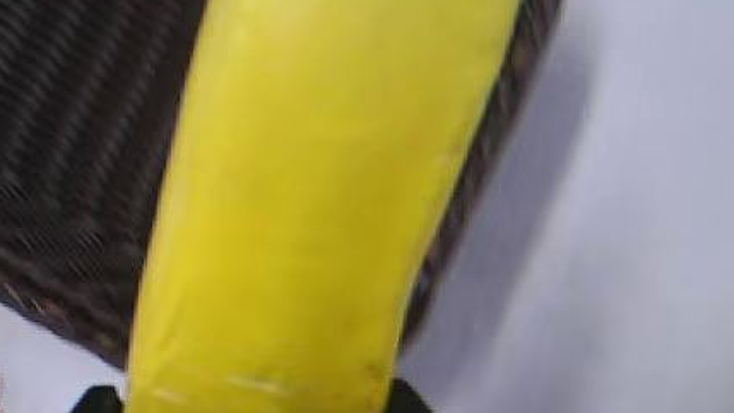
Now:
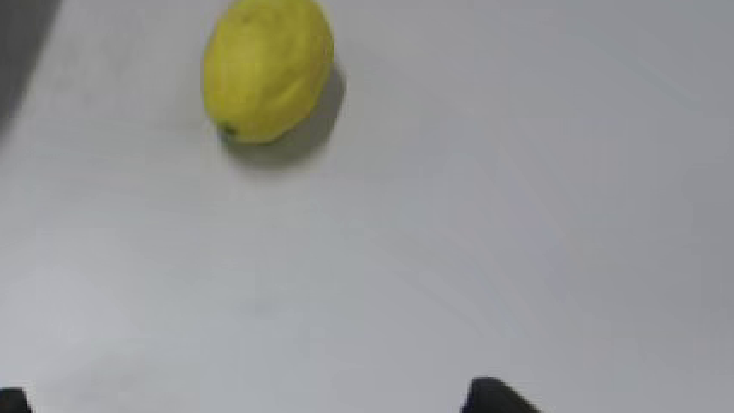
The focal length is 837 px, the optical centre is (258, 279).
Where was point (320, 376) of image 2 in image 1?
out of view
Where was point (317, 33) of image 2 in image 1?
out of view
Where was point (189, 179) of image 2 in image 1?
out of view
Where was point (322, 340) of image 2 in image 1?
out of view
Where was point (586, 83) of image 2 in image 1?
out of view
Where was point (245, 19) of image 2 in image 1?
out of view
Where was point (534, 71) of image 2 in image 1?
out of view
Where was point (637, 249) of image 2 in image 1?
out of view
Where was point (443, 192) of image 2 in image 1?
out of view
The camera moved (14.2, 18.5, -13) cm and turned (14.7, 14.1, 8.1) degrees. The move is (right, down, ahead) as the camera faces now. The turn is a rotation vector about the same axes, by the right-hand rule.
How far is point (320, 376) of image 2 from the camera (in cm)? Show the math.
Match in image 1: out of view, so can't triangulate
Depth by eye ≈ 37.5 cm
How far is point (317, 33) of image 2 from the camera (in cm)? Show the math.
Match in image 1: out of view, so can't triangulate
Depth by eye ≈ 37.0 cm
